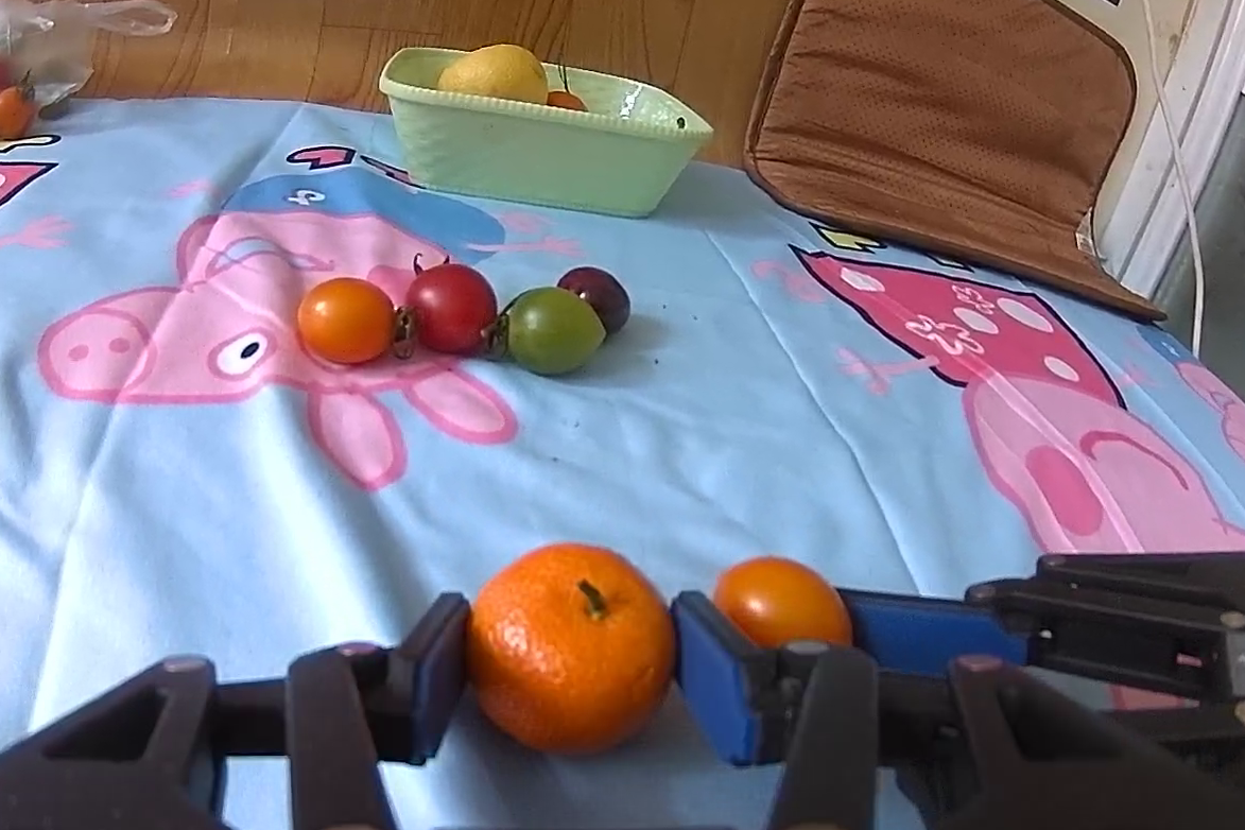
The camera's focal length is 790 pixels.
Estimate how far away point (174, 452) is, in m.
0.19
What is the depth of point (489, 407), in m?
0.24
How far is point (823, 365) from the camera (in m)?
0.31
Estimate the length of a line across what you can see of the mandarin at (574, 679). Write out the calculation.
True span ≈ 4.0 cm
Opposite edges: (565, 542), (579, 753)
Span in the image = √((579 − 565)² + (753 − 542)²) = 211 px
